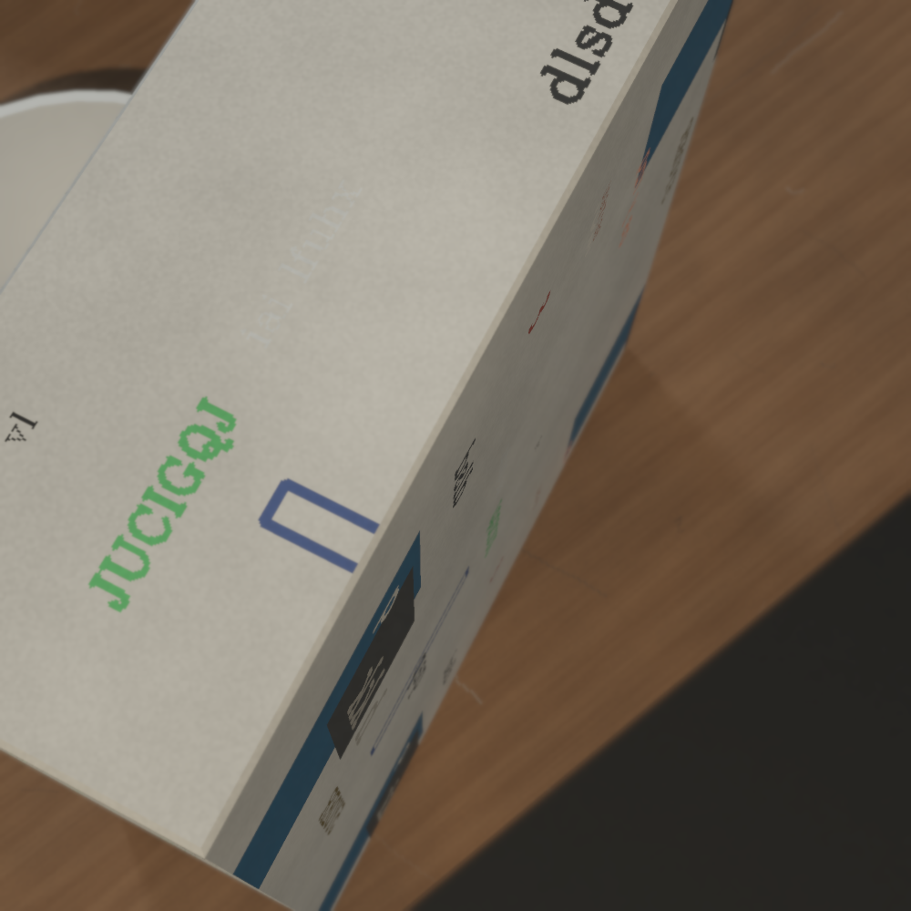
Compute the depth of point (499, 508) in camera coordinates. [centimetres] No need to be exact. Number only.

30

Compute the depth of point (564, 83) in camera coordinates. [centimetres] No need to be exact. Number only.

20

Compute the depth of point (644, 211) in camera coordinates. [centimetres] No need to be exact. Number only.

29

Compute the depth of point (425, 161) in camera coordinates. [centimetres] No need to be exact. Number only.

20

